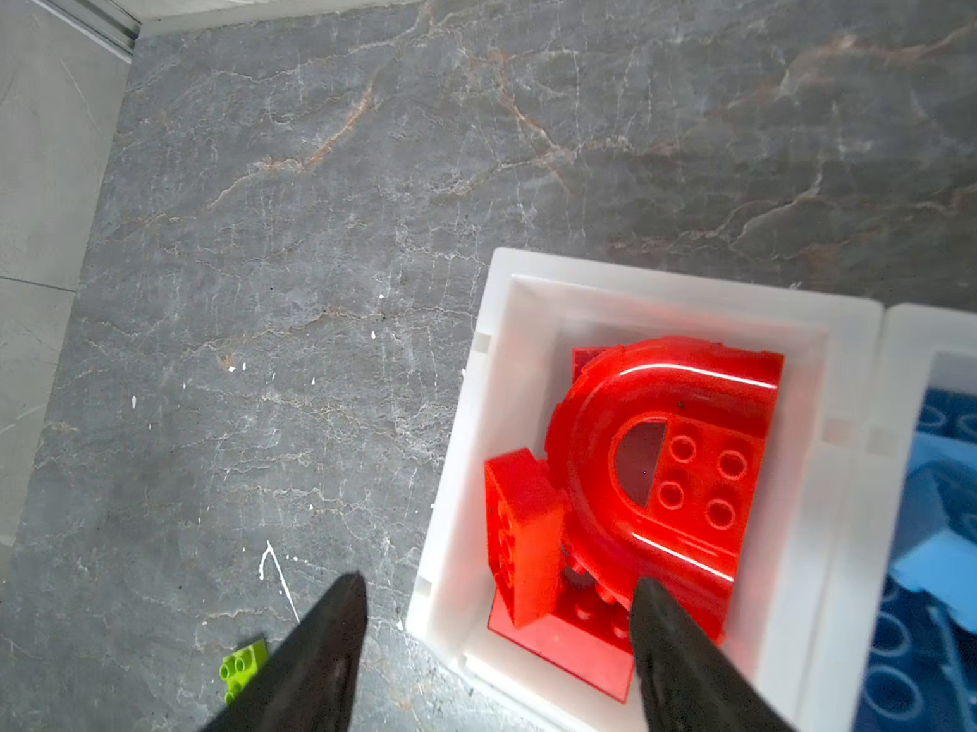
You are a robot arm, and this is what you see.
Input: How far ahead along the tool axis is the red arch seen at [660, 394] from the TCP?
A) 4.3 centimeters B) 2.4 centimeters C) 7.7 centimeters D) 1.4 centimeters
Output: C)
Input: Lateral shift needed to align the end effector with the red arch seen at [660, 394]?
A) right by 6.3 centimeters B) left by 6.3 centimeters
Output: A)
